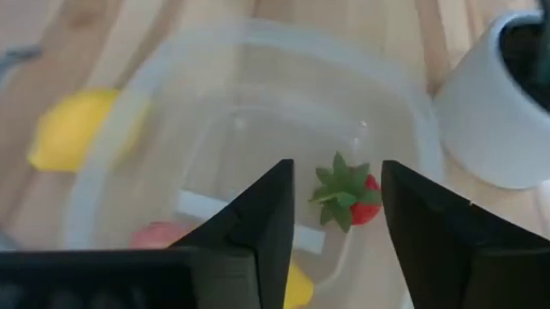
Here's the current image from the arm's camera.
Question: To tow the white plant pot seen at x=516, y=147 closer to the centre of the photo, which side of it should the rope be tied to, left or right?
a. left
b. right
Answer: a

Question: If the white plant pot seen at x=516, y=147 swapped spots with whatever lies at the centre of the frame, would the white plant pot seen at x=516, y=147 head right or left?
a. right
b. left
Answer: b

